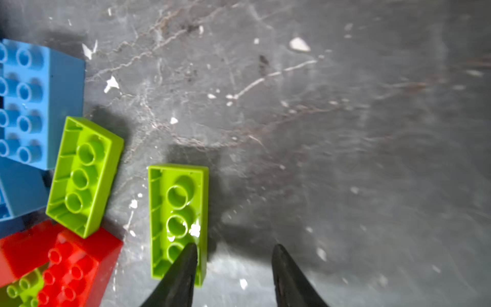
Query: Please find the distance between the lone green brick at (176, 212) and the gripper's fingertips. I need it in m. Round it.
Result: 0.04
